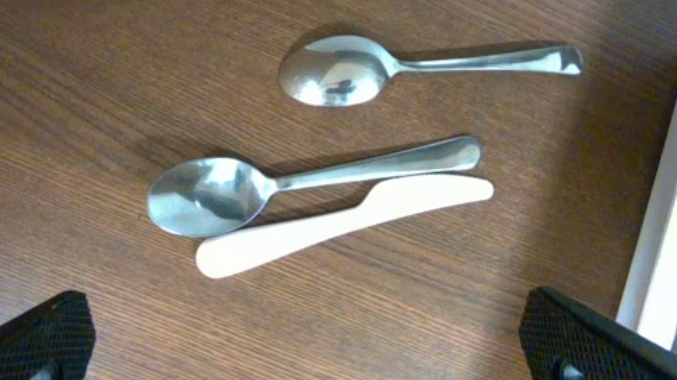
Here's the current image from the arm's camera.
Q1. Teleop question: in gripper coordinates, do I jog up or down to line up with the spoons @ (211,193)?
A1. down

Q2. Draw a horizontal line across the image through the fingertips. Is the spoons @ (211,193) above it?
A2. yes

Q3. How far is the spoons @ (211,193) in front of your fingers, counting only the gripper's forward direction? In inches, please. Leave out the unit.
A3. 5.3

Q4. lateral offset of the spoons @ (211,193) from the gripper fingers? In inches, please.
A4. 2.1 to the left

